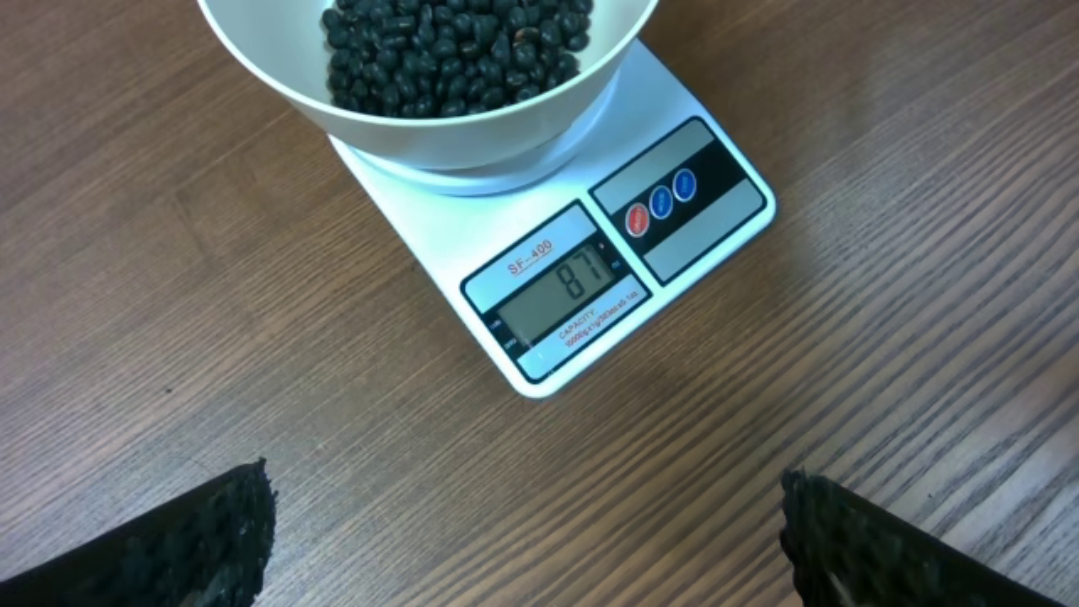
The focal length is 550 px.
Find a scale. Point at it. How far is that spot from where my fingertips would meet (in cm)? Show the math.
Where the fingertips would meet: pixel (535, 499), depth: about 9.5 cm
Scale: pixel (563, 238), depth: about 24.5 cm
Ahead = object depth - fingertip depth = 24.5 - 9.5 = 15.0 cm
Right of the fingertips: about 1.1 cm
Down from the fingertips: about -6.3 cm
Straight-line distance = sqrt(ahead^2 + right^2 + down^2) = sqrt(15.0^2 + 1.1^2 + (-6.3)^2) = 16.3 cm
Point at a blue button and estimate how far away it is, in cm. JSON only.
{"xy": [683, 179], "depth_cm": 25.4}
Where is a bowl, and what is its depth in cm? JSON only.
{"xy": [272, 32], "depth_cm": 21.4}
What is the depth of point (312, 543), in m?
0.23
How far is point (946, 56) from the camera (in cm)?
29.8
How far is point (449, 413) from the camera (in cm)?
24.7
